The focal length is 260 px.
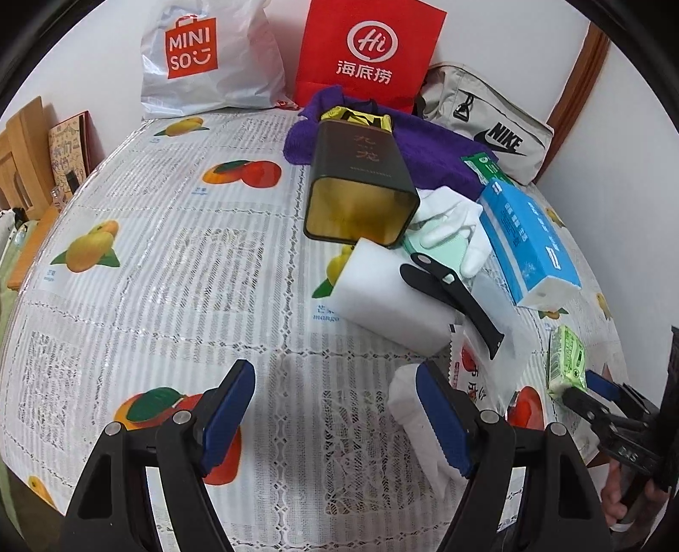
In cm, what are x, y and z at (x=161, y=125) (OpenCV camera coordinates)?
(-28.0, -24.7, 29.5)

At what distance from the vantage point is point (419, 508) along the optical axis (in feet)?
0.347

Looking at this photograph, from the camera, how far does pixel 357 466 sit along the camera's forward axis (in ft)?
0.392

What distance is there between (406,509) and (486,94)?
0.623m

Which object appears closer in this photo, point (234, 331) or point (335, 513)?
point (335, 513)

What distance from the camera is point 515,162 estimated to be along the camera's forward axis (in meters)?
0.444

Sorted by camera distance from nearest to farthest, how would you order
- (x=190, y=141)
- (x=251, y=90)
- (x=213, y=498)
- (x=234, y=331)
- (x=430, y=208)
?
(x=213, y=498), (x=234, y=331), (x=430, y=208), (x=190, y=141), (x=251, y=90)

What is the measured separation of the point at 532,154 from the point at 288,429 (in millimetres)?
667

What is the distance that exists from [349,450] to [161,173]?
31.7 cm

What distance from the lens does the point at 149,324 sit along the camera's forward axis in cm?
13.8

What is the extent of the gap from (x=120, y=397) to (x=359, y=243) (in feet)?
0.611

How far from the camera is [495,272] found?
251 mm

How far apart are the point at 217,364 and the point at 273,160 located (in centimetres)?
22.8

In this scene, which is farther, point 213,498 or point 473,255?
point 473,255

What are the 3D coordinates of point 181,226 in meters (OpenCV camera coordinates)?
(-0.134, -0.044, 0.191)

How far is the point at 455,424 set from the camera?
69 mm

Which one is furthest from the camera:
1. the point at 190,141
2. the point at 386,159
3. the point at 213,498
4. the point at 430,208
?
the point at 190,141

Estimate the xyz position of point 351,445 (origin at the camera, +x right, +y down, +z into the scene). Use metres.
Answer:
(0.007, 0.096, 0.126)

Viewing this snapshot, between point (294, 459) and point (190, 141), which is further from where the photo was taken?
point (190, 141)

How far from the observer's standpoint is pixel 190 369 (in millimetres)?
130

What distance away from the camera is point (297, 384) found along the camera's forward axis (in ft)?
0.466

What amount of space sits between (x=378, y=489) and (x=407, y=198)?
0.631 feet

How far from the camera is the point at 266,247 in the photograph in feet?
0.648
